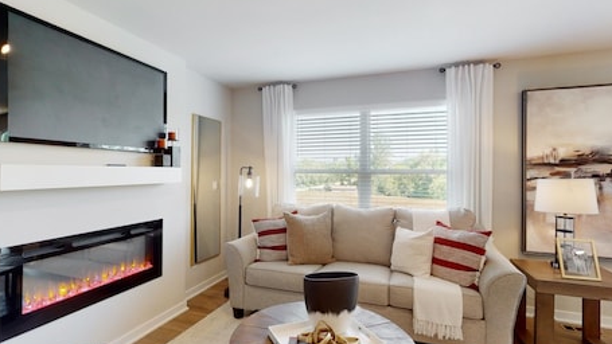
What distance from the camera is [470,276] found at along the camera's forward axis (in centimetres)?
257

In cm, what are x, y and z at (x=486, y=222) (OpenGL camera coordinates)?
(166, -47, -337)

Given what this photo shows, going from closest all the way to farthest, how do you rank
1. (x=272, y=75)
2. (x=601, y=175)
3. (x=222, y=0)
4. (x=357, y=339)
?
1. (x=357, y=339)
2. (x=222, y=0)
3. (x=601, y=175)
4. (x=272, y=75)

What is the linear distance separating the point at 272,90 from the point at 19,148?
2669 millimetres

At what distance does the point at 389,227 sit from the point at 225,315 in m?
1.68

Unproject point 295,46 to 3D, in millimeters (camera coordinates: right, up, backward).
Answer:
(-101, 1056, -2932)

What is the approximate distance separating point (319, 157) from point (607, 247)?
105 inches

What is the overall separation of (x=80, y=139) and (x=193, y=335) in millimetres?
1690

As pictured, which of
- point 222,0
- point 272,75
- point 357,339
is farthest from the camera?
point 272,75

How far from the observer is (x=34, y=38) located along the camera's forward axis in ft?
6.14

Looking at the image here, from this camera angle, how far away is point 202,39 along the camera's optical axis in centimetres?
274

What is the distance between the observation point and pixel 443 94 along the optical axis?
11.8 feet

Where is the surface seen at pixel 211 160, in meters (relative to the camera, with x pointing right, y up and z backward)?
(-1.08, 0.13, -3.89)

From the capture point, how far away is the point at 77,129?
2.12m

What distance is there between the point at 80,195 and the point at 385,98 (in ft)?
9.76

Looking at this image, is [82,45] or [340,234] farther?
[340,234]

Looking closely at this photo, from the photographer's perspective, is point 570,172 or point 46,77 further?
point 570,172

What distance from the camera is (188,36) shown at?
8.80ft

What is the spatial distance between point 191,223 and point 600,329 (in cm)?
365

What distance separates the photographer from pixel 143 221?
271 centimetres

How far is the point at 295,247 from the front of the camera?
305 centimetres

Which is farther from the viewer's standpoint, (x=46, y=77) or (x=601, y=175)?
(x=601, y=175)

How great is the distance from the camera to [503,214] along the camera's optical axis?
341 centimetres
